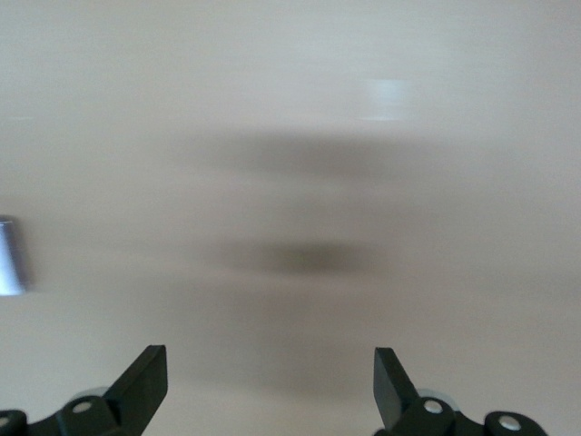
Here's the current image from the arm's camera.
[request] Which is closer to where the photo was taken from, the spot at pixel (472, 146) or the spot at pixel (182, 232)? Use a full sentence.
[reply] In this photo, of the spot at pixel (472, 146) and the spot at pixel (182, 232), the one closer to the camera is the spot at pixel (472, 146).
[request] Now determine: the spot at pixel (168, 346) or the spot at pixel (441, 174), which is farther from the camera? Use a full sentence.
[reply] Of the spot at pixel (168, 346) and the spot at pixel (441, 174), the more remote from the camera is the spot at pixel (168, 346).
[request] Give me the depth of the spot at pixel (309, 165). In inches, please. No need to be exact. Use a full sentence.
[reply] The depth of the spot at pixel (309, 165) is 12 in.
